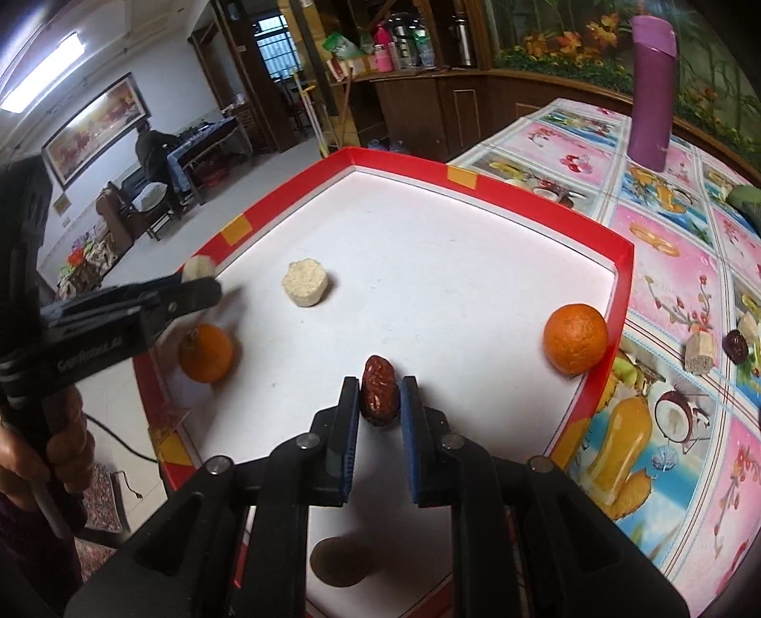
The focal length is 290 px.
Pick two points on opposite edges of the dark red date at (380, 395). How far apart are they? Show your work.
Actual size ~ 3.0 cm
Opposite edges: (380, 356), (380, 426)
Size in the image = 426 - 356 = 70 px
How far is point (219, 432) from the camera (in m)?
0.137
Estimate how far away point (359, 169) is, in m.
0.265
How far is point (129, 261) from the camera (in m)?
2.473
